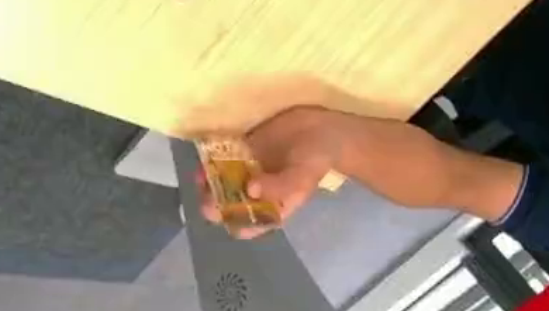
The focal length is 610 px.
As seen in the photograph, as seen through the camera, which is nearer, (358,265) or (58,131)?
(58,131)

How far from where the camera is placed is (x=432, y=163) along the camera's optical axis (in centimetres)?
62.3

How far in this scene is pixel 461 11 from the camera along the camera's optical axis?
22.86 inches

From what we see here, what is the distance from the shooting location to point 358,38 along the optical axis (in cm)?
53.0

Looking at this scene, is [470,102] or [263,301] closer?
[470,102]

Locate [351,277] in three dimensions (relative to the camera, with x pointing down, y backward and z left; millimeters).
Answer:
(668, -3336, -407)

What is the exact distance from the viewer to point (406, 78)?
612mm

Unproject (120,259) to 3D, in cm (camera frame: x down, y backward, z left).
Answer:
(36.7, -208.4, 54.5)

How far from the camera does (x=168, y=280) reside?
2357 mm

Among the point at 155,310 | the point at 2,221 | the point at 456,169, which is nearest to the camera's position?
the point at 456,169

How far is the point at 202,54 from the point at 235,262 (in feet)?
3.249

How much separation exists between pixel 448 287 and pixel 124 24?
368.5cm

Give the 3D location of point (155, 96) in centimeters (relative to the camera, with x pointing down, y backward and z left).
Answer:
(-4.3, -44.9, 8.9)

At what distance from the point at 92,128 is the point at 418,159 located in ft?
3.644

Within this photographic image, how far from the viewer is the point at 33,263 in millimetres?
1850

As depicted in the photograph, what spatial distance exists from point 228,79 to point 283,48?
4.9 centimetres

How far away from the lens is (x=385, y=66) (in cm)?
58.0

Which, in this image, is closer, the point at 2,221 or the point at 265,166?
the point at 265,166

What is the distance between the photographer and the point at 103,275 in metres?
2.098

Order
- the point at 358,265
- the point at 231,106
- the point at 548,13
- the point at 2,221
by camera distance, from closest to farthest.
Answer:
1. the point at 231,106
2. the point at 548,13
3. the point at 2,221
4. the point at 358,265

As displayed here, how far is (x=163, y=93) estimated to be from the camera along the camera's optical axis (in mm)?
450

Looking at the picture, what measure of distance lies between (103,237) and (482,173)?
150.4cm

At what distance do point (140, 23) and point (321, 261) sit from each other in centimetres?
262.4
